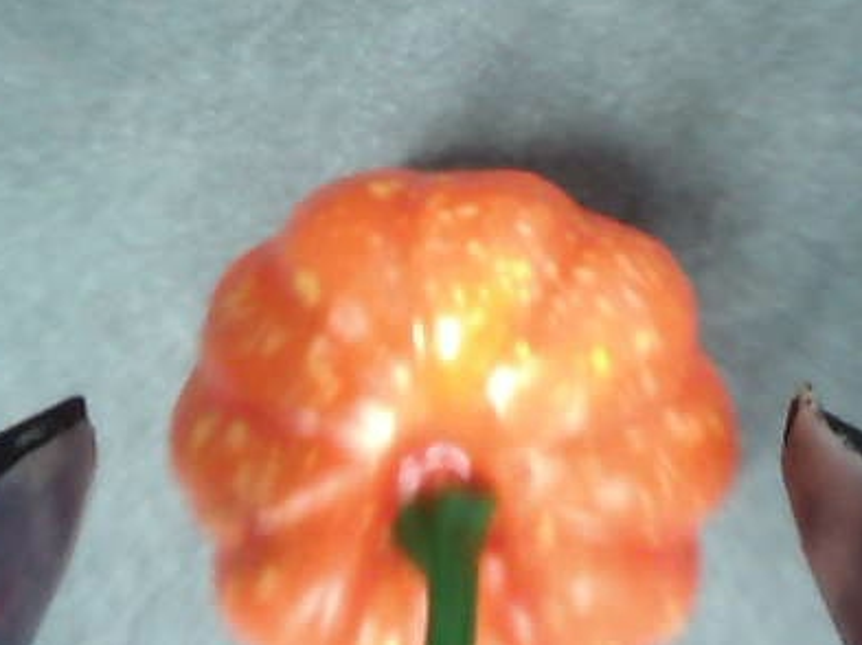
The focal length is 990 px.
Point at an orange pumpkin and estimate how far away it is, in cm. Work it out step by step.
Pixel: (441, 330)
Edge pixels: (174, 447), (735, 447)
Size in the image = 735 - 174 = 561 px
Real size ≈ 7.6 cm
Distance = focal length × real size / size in the image = 990 × 7.6 / 561 = 13.4 cm
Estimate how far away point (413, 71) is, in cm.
18.5
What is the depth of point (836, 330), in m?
0.18
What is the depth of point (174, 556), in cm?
18.7
